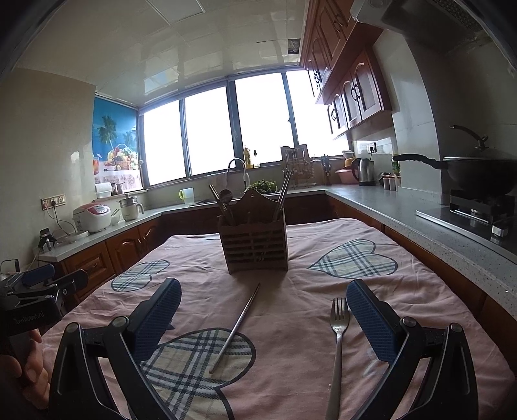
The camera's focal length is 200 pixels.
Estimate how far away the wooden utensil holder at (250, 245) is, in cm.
44.7
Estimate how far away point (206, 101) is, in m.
2.08
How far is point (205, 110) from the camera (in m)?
2.11
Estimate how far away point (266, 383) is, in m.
0.16
